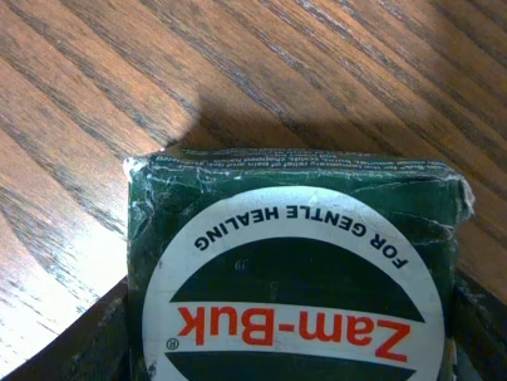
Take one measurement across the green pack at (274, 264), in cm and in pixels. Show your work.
Real size ≈ 5.9 cm
Endpoints: (128, 264), (454, 264)
Size in pixels = 454 - 128 = 326 px
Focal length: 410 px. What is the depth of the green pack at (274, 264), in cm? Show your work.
Distance from the camera = focal length * real size / size in pixels = 410 * 5.9 / 326 = 7.4 cm
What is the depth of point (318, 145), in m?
0.095
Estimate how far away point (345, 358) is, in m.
0.072
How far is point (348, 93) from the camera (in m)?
0.094
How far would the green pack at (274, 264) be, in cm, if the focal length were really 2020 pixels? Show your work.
Distance from the camera = focal length * real size / size in pixels = 2020 * 5.9 / 326 = 36.6 cm
